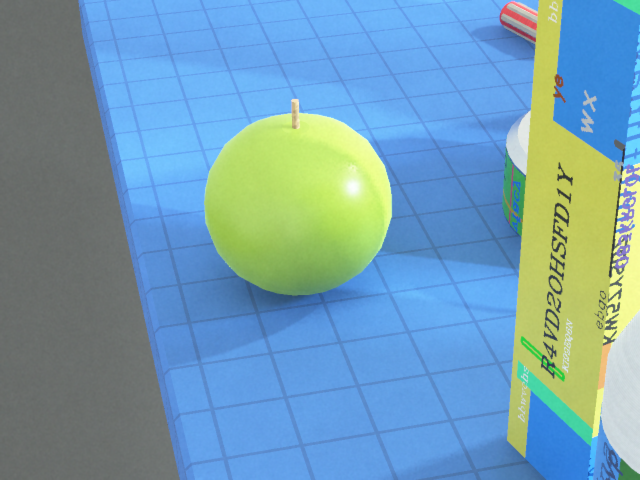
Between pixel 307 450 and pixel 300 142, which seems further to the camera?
pixel 300 142

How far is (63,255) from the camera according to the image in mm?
2044

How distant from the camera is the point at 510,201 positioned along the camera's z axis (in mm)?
521

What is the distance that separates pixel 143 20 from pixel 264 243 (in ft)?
0.878

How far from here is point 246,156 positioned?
0.470 m

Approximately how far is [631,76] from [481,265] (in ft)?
0.630

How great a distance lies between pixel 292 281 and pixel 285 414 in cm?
5.1

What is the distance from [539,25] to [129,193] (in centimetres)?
24.6

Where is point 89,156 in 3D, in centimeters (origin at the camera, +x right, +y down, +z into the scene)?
(-37.5, -13.6, 228.8)

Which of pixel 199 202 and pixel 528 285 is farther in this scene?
pixel 199 202

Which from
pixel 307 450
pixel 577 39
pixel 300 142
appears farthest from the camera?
pixel 300 142

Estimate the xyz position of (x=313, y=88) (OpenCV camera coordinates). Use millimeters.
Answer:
(-3, -68, 633)

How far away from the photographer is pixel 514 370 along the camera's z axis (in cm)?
41.3

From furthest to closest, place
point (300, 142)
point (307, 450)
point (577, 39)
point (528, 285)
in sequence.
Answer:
point (300, 142), point (307, 450), point (528, 285), point (577, 39)

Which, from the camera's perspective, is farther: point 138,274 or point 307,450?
point 138,274

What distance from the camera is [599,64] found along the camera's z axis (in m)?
0.336

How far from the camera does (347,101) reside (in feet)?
2.040

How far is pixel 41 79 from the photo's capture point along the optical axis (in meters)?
2.527

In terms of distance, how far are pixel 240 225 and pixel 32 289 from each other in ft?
5.100

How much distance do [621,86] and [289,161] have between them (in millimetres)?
156

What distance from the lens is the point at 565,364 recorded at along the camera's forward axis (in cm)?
38.7

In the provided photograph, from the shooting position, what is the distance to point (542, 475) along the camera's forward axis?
16.34 inches

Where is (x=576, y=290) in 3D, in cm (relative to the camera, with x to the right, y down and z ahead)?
(6.8, 1.3, 37.2)
